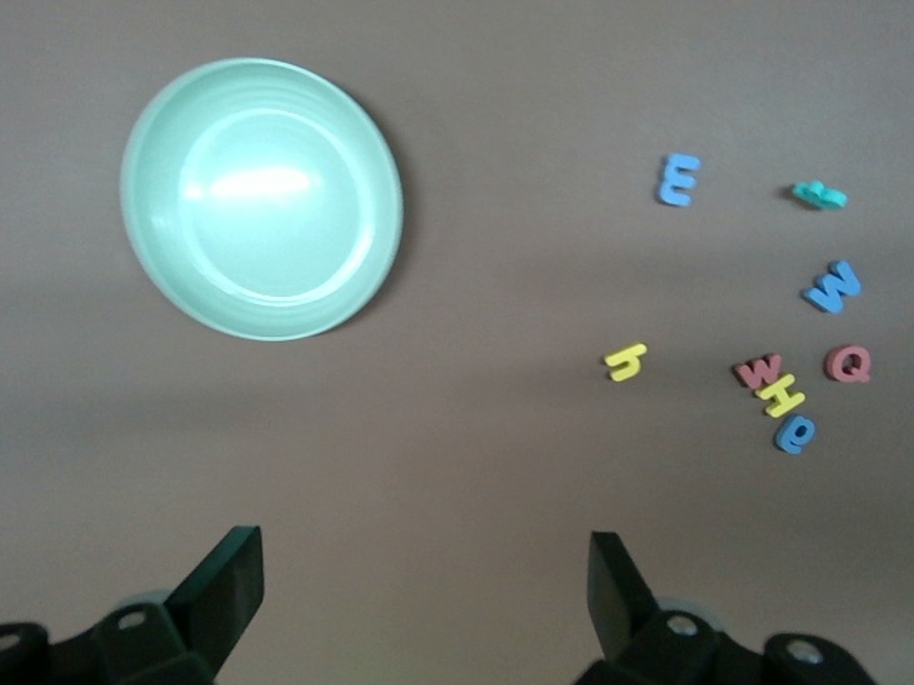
Can I get the width of the green plate at (x=262, y=199)? Reply in plain English. -> The green plate at (x=262, y=199): about 20.0 cm.
how far away is the green plate at (x=262, y=199) from the camera in this shot
Reply in plain English. -> It's roughly 42.0 cm from the lens.
